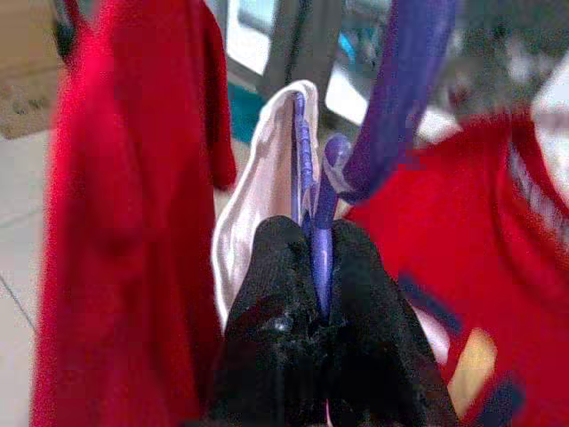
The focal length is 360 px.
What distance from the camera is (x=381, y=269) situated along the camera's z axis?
7.2cm

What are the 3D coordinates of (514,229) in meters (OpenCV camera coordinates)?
(0.160, 0.014, 0.246)

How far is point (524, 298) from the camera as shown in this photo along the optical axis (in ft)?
0.78

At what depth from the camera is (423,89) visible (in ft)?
0.17

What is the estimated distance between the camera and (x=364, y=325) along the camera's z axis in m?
0.06

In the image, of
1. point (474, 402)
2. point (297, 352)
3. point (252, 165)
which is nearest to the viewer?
point (297, 352)

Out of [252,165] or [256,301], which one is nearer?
[256,301]

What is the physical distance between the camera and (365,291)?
0.217 ft

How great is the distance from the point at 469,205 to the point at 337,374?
252mm

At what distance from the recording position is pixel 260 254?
75mm

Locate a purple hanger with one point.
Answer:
(391,99)

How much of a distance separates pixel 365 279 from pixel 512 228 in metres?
0.23

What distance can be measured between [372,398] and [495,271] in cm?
24.1

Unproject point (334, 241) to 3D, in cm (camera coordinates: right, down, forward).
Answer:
(1.2, 0.7, 8.0)

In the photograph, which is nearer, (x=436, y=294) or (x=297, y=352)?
(x=297, y=352)

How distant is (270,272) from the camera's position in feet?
0.22

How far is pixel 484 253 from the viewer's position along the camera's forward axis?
0.861ft
